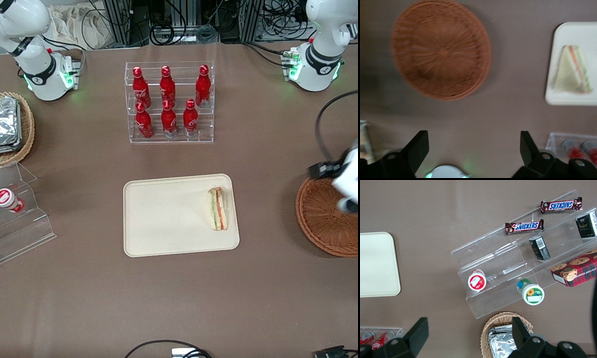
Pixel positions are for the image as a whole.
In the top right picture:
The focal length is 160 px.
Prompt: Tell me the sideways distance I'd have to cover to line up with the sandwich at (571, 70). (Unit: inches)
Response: right 11.0

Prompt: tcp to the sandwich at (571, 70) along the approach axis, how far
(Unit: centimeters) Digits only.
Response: 34.0

